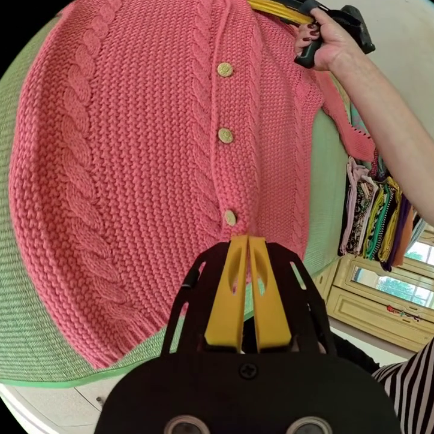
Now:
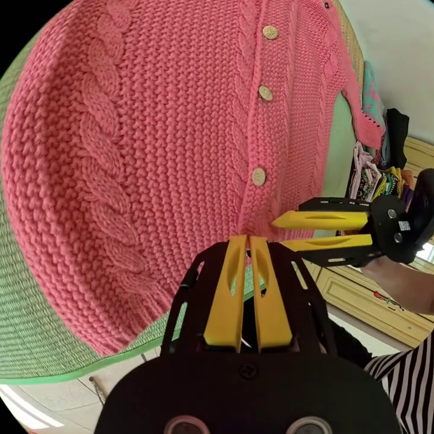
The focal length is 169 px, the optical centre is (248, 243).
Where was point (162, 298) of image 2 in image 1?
[144, 324]
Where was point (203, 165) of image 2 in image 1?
[170, 212]
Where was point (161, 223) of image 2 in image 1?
[138, 263]
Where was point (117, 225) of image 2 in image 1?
[102, 266]
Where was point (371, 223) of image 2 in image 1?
moved
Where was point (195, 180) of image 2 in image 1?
[164, 226]
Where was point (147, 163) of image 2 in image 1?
[121, 217]
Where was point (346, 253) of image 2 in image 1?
moved
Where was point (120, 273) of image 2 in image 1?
[107, 303]
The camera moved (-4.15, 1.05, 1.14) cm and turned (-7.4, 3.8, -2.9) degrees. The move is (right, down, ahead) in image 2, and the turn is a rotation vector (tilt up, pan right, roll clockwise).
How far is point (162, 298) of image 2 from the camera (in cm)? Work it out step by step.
In image 1: (144, 324)
Lens distortion: too large to triangulate
Depth by eye ≈ 12.3 cm
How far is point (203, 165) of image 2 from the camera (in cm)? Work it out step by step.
In image 1: (170, 212)
Lens distortion: too large to triangulate
Depth by eye ≈ 11.6 cm
